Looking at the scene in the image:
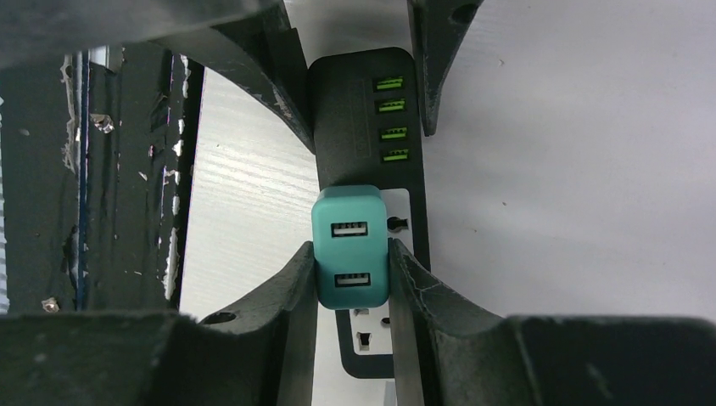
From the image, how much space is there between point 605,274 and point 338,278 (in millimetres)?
152

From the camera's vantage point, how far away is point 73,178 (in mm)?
216

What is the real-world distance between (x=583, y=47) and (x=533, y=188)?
70mm

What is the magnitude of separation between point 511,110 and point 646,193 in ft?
0.259

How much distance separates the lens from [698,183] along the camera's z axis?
0.178 metres

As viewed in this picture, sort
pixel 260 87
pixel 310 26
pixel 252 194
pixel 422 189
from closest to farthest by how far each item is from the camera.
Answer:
pixel 260 87 → pixel 422 189 → pixel 310 26 → pixel 252 194

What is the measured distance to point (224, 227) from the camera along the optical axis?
0.214m

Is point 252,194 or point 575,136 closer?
point 575,136

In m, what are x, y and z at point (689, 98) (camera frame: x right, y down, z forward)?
(0.155, -0.049, 0.171)

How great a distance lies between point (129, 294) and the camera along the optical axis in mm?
230

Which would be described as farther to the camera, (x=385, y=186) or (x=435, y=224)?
(x=435, y=224)

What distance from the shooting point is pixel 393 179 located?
0.165 meters

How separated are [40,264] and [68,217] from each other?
4.0 centimetres

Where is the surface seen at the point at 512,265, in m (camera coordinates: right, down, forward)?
(0.083, 0.034, 0.197)

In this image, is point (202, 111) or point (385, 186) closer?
point (385, 186)

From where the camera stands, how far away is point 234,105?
19.9cm

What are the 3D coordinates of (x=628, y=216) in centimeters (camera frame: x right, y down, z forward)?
(13.7, 0.7, 18.5)

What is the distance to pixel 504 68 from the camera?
17.8 centimetres

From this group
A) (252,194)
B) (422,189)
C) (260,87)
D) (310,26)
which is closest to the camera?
(260,87)

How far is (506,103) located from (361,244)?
112 mm

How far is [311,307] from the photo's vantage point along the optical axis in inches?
3.88

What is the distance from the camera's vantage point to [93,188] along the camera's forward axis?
0.717 feet

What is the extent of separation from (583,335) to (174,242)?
0.229m
